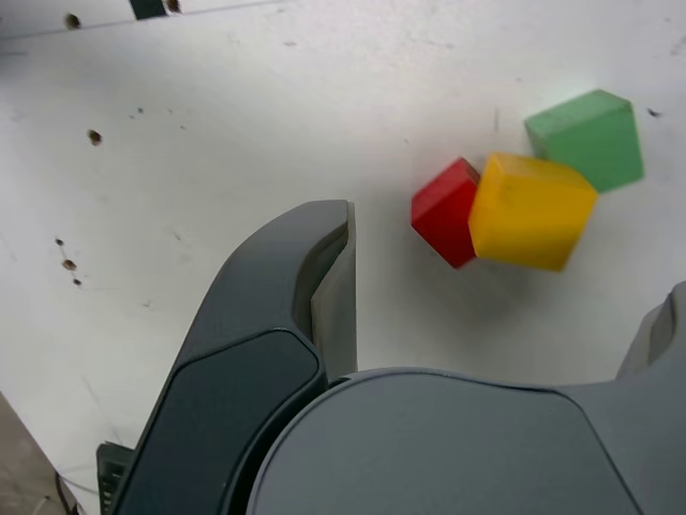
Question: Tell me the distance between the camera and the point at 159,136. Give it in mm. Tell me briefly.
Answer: About 268 mm.

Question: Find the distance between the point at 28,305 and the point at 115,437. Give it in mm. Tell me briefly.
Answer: Around 168 mm, point to point.

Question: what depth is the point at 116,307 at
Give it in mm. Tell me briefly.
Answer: It's about 345 mm away.

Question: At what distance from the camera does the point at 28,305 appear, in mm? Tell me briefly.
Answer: 362 mm or so.

